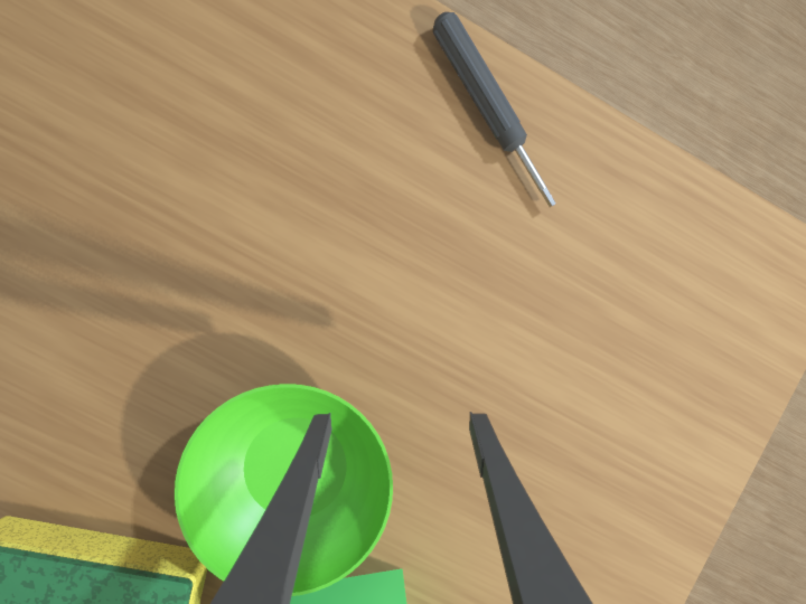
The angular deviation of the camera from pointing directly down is 5 deg.
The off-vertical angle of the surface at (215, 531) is 36 deg.
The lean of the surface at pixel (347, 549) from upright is 33 deg.
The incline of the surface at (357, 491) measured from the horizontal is 41 deg.
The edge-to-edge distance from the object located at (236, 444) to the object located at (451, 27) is 0.143 m.
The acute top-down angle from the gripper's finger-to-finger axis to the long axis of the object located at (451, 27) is 58 deg.
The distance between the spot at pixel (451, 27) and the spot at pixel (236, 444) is 0.235 m.
